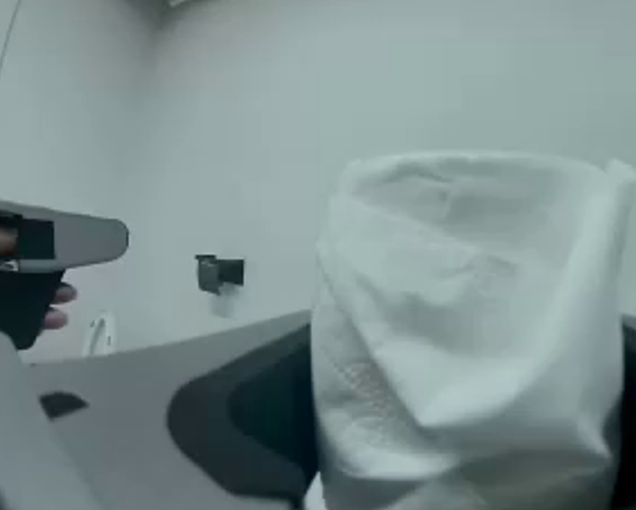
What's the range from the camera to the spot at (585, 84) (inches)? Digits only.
26.9
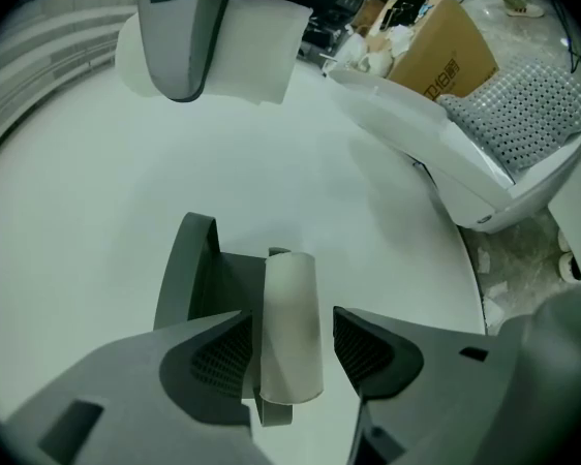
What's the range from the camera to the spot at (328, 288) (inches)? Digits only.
8.4
